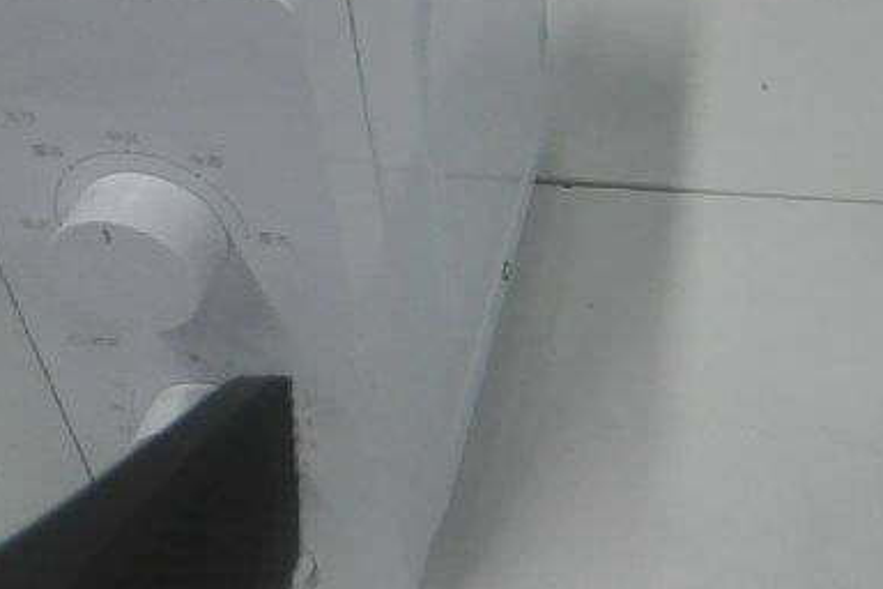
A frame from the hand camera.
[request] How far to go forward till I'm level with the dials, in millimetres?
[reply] 142 mm
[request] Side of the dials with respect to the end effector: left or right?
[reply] left
